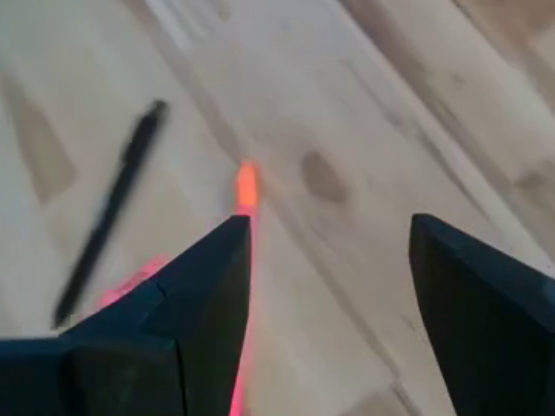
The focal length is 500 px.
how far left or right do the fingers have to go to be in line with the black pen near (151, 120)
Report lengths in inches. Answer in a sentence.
Measured sideways from the fingers, the position of the black pen near (151, 120) is 3.6 inches to the left.
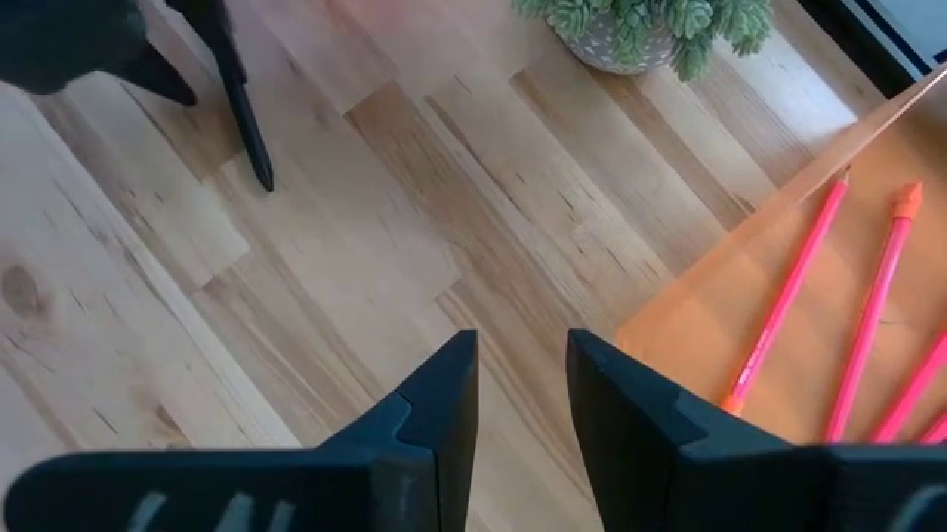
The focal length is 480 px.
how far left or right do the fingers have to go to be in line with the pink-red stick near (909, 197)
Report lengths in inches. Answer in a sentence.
Measured sideways from the fingers, the position of the pink-red stick near (909, 197) is 9.7 inches to the right.
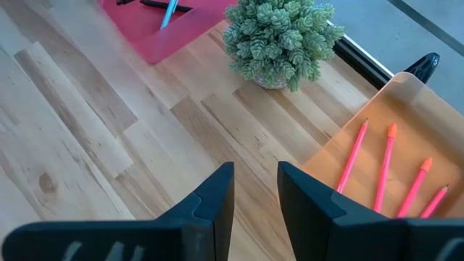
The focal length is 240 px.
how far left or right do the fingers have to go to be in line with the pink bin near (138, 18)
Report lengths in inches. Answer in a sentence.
Measured sideways from the fingers, the position of the pink bin near (138, 18) is 7.3 inches to the left.
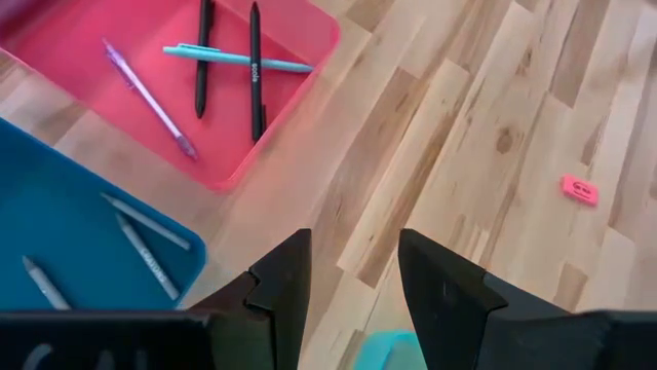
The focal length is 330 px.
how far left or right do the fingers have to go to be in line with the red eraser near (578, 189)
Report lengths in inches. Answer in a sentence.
Measured sideways from the fingers, the position of the red eraser near (578, 189) is 11.2 inches to the right.
